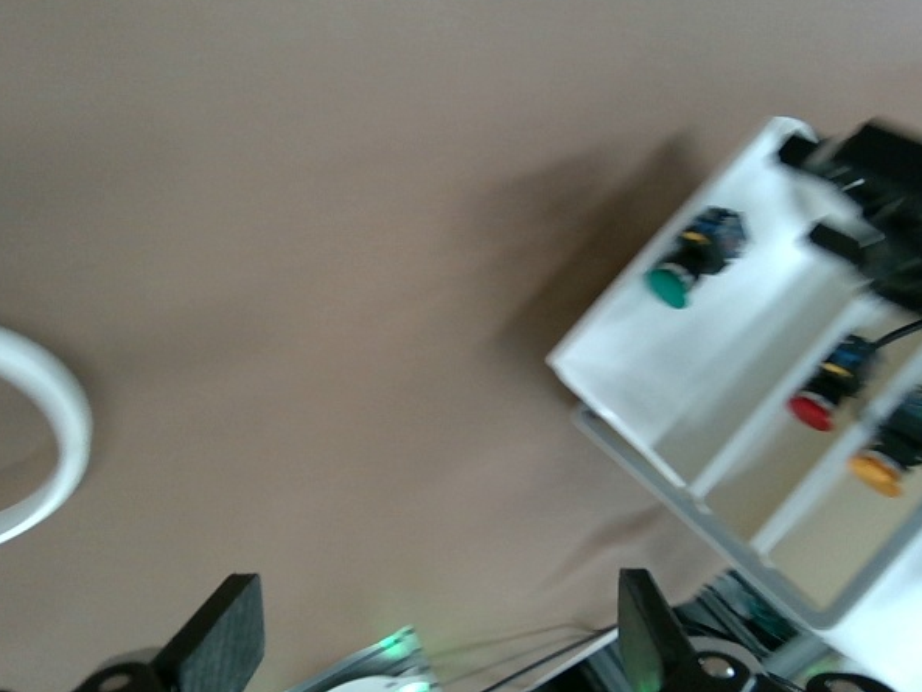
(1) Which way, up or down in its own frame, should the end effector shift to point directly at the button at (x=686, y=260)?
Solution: up
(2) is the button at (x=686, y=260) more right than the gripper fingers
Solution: Yes.
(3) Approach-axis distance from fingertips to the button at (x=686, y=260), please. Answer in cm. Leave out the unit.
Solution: 30.4
